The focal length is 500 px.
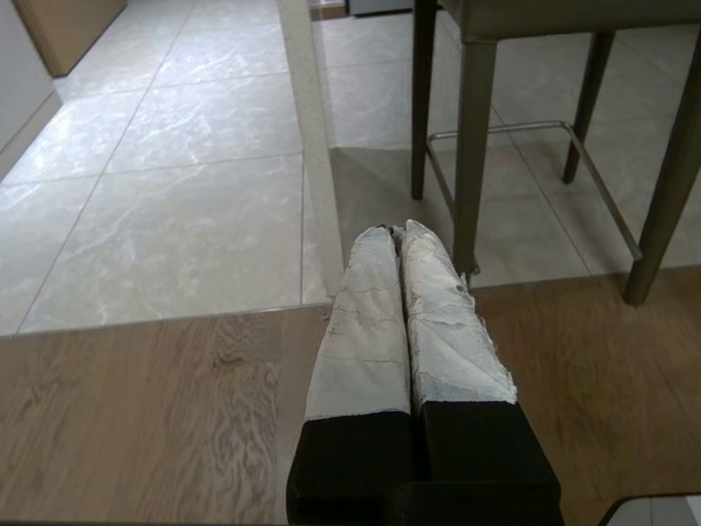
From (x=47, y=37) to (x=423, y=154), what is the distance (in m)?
1.757

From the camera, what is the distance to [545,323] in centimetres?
98.3

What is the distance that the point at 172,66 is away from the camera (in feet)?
6.916

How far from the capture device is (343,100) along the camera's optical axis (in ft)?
5.770

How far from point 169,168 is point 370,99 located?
71.9 cm

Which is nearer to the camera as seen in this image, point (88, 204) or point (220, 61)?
point (88, 204)

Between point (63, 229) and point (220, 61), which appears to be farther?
point (220, 61)

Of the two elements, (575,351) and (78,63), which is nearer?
(575,351)

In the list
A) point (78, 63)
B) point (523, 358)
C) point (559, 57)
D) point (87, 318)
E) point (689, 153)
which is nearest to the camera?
point (689, 153)

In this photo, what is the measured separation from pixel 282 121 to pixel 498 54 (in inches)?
35.18

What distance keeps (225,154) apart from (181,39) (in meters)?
1.136

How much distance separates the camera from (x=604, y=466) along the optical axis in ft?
2.547

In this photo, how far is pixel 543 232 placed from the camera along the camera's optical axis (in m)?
1.173

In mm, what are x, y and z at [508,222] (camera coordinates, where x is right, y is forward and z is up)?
(381, 1206, 96)

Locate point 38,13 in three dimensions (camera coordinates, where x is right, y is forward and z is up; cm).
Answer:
(-124.0, 198.9, 99.4)

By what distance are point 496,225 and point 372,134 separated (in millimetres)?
559

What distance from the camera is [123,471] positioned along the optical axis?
2.729ft

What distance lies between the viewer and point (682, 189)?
808 millimetres

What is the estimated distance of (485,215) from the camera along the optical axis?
1.230m

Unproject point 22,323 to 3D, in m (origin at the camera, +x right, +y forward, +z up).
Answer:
(-0.722, 1.095, -0.133)

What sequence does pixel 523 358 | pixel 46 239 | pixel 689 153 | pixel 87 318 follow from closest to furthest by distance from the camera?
pixel 689 153 → pixel 523 358 → pixel 87 318 → pixel 46 239

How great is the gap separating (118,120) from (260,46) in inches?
28.89

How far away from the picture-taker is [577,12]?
24.23 inches
